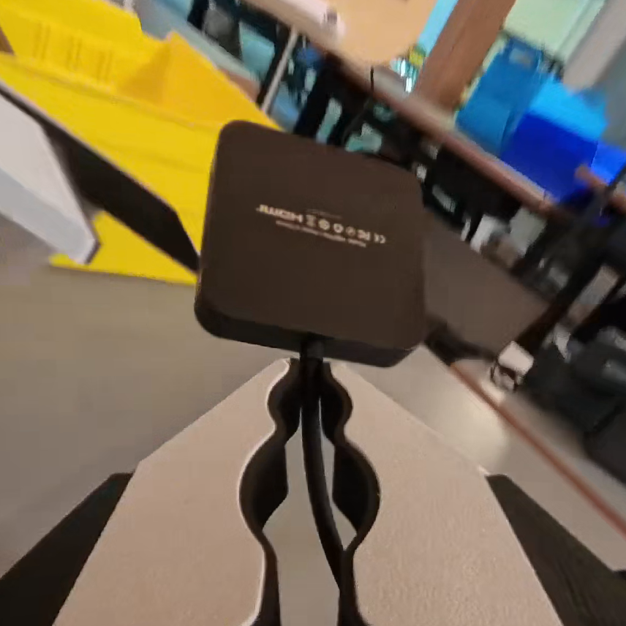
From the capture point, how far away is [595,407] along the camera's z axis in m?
0.514

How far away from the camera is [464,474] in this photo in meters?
0.093

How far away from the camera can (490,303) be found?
1.968ft

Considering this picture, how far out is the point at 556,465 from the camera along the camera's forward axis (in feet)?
1.441

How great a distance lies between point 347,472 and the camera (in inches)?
3.91

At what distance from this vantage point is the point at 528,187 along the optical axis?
67.98 inches

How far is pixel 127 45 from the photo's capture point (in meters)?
0.490

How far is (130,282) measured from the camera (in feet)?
1.209
